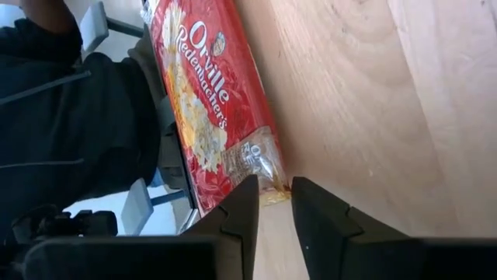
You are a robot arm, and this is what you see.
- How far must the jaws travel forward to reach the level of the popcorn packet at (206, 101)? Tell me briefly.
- About 4.6 centimetres.
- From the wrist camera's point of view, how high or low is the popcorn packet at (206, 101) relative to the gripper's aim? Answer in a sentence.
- The popcorn packet at (206, 101) is 2.7 centimetres up.
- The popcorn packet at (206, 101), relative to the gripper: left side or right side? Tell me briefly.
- The popcorn packet at (206, 101)? left.
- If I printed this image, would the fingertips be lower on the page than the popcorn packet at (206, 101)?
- Yes.
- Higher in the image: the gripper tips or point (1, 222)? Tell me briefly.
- In the image, the gripper tips appear higher than point (1, 222).
